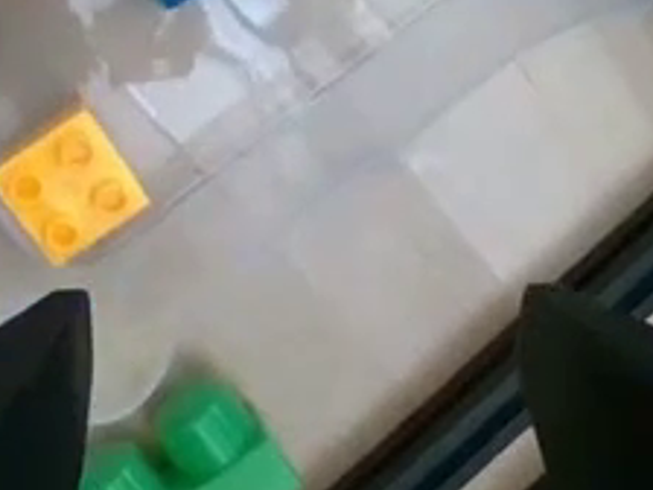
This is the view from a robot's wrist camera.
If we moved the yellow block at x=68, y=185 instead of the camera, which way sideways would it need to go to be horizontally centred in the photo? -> right
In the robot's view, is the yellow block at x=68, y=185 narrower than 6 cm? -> yes
